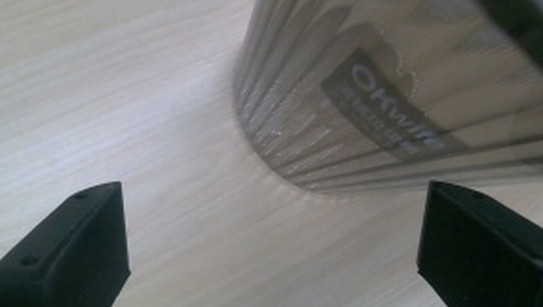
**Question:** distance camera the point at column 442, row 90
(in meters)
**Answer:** It's 0.13 m away.

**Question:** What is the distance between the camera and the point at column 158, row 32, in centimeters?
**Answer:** I'd say 33 cm.

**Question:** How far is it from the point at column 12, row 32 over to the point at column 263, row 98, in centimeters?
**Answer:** I get 20 cm.

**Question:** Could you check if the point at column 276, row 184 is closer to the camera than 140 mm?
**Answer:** Nope.

